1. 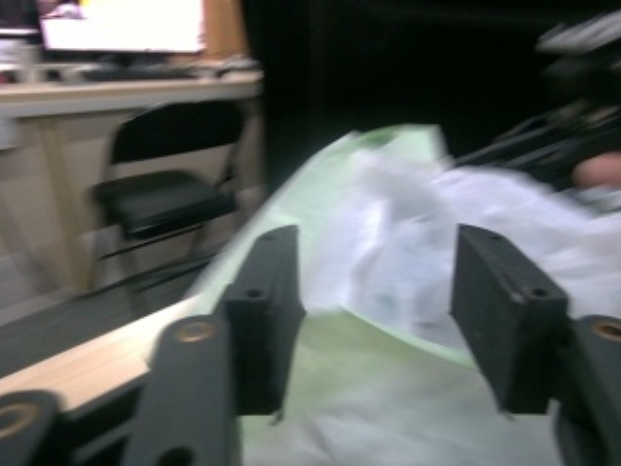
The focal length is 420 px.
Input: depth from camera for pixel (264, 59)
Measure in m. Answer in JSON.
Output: {"value_m": 1.44}
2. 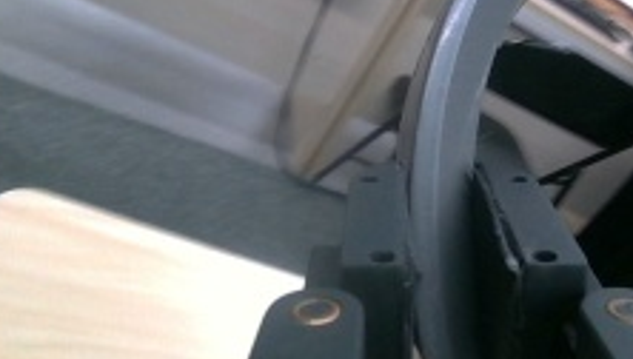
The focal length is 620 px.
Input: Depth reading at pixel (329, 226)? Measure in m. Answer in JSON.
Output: {"value_m": 1.65}
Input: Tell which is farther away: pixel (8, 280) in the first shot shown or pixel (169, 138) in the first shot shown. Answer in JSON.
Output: {"value": "pixel (8, 280) in the first shot shown"}
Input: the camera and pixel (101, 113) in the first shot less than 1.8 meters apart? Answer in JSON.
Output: {"value": true}
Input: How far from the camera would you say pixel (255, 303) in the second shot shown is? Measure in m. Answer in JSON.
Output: {"value_m": 0.43}
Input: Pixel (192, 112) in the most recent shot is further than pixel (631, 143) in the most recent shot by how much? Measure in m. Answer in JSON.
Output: {"value_m": 0.40}
